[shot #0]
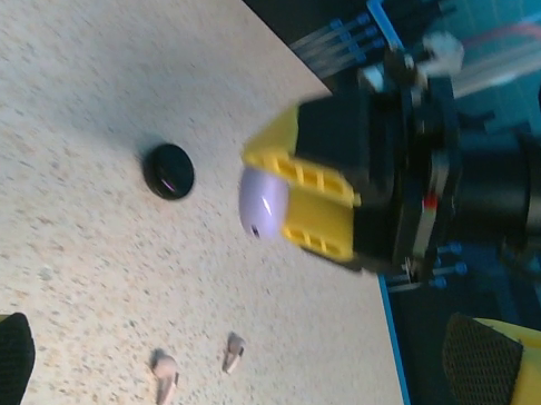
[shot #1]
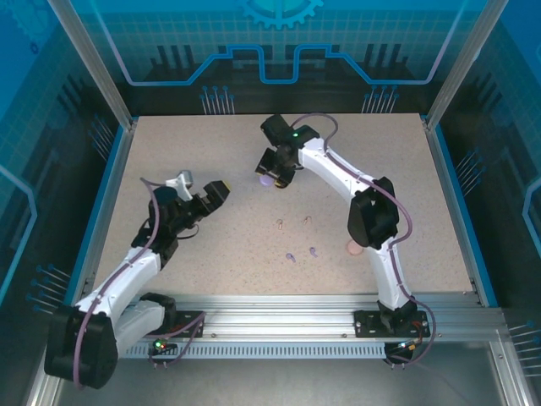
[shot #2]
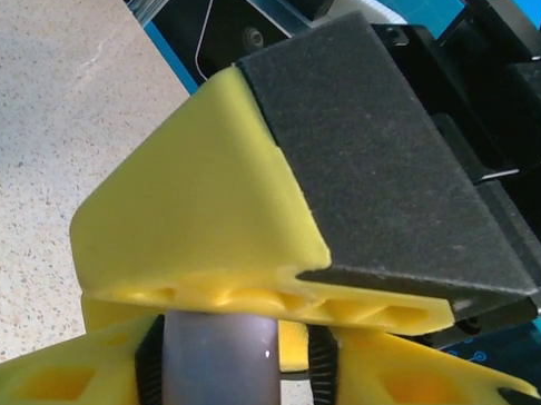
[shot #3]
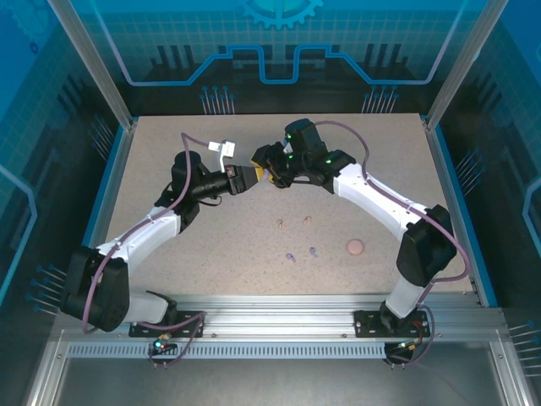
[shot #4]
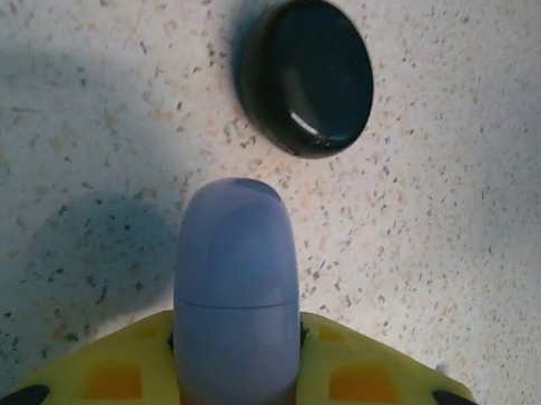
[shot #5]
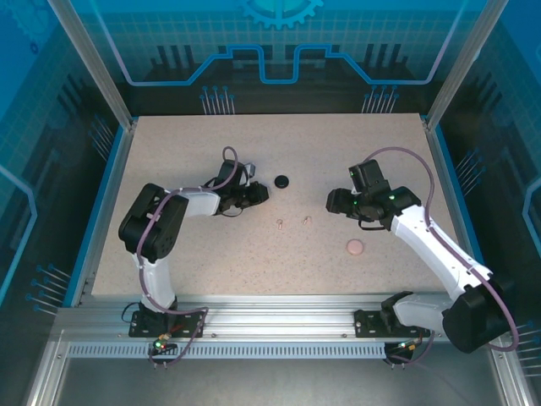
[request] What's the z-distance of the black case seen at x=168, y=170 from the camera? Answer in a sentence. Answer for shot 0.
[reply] The depth at the black case seen at x=168, y=170 is 34.7 centimetres.
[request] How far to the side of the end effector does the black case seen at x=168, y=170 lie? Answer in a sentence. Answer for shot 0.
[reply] The horizontal offset in the image from the tool tip to the black case seen at x=168, y=170 is 5.7 centimetres to the left.
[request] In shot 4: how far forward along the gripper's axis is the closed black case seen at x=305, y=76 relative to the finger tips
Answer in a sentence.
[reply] Along the tool axis, the closed black case seen at x=305, y=76 sits beyond the tool tip by 5.5 centimetres.
